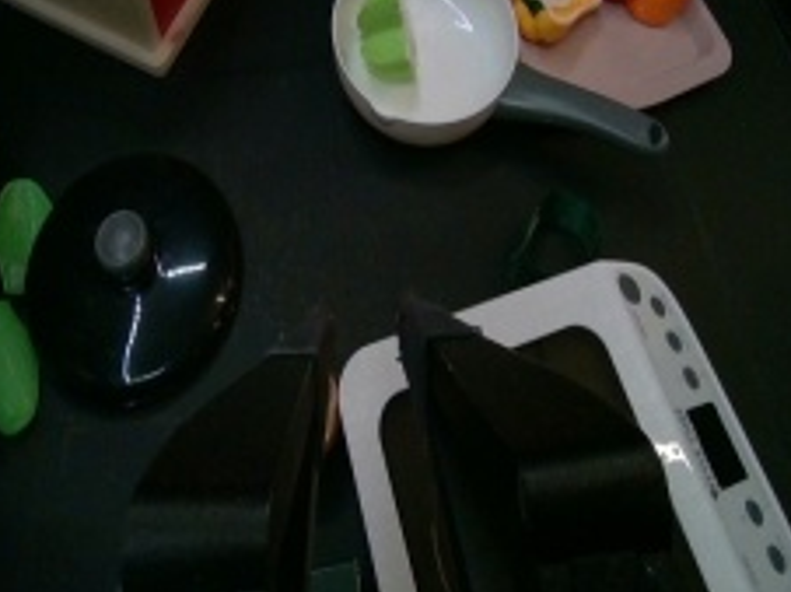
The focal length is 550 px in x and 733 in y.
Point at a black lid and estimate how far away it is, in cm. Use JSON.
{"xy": [134, 278], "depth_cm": 28.2}
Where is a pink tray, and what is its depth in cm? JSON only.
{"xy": [614, 54], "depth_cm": 38.4}
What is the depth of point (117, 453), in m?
0.273
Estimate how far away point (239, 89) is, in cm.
36.3
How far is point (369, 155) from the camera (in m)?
0.347
